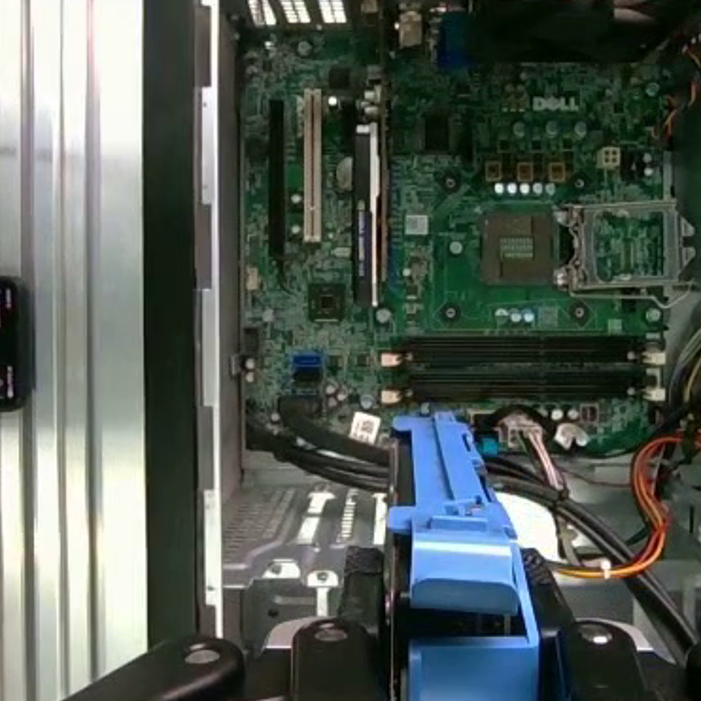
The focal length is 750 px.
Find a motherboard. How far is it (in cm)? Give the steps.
Pixel: (465, 233)
Opposite edges: (245, 222), (681, 239)
Span in pixels = sqrt((681 - 245)^2 + (239 - 222)^2) = 436 px
Physical span ≈ 24.6 cm
Distance = focal length * physical span / span in pixels = 750 * 24.6 / 436 = 42.3 cm
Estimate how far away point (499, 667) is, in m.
0.118
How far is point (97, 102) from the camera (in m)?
0.448
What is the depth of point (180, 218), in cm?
27.6
